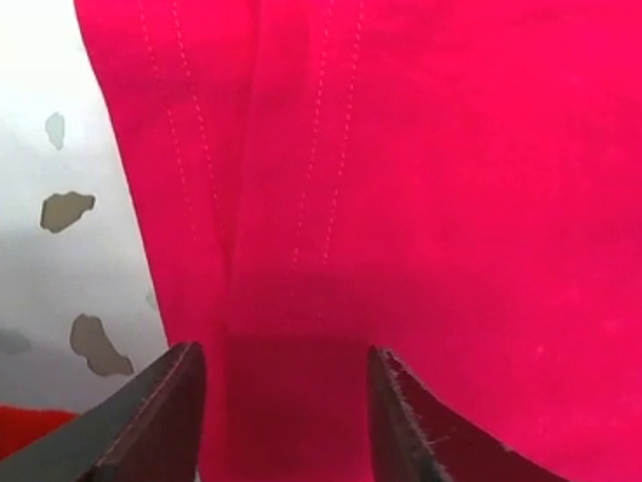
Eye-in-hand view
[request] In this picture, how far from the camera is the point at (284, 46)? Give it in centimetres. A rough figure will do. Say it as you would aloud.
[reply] fifteen centimetres
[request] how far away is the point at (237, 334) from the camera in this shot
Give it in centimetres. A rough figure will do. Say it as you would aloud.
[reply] sixteen centimetres
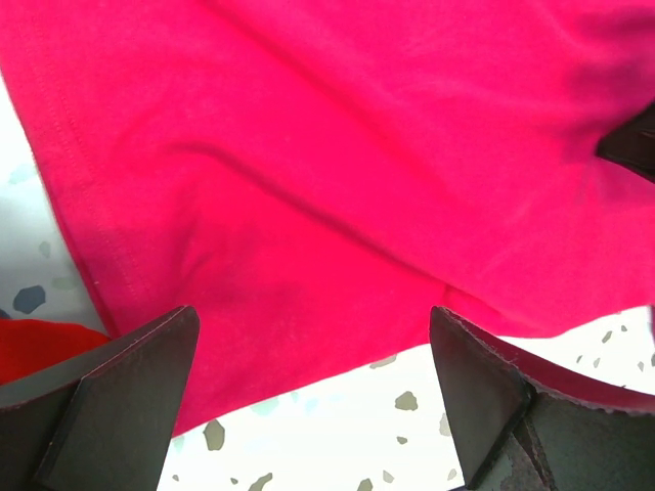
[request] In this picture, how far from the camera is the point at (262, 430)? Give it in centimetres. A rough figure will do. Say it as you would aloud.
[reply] twenty-five centimetres
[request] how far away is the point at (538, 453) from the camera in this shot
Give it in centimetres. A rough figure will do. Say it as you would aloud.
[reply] seven centimetres
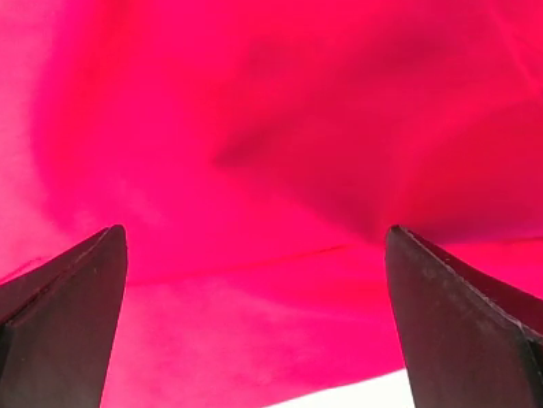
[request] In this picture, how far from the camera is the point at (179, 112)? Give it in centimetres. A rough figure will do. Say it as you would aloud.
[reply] seventeen centimetres
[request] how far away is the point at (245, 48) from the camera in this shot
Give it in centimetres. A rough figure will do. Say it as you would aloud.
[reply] fifteen centimetres
